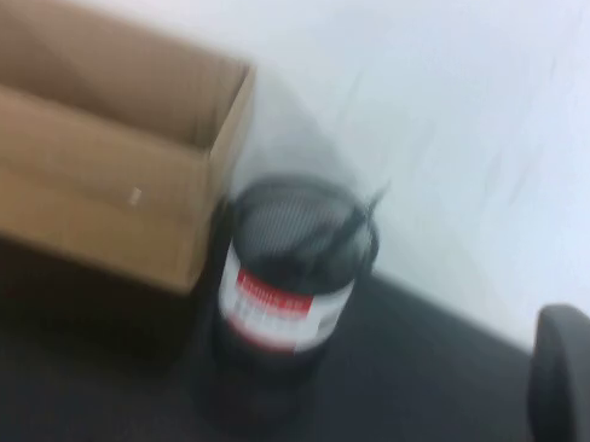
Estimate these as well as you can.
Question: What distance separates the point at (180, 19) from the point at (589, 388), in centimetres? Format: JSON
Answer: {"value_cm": 47.2}

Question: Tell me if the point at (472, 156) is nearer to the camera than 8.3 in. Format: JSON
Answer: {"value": false}

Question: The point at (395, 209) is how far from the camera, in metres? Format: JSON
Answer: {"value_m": 0.549}

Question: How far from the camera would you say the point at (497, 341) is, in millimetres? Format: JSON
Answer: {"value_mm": 558}

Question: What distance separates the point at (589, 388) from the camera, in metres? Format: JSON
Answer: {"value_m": 0.085}

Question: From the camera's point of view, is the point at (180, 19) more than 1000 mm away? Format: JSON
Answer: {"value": false}

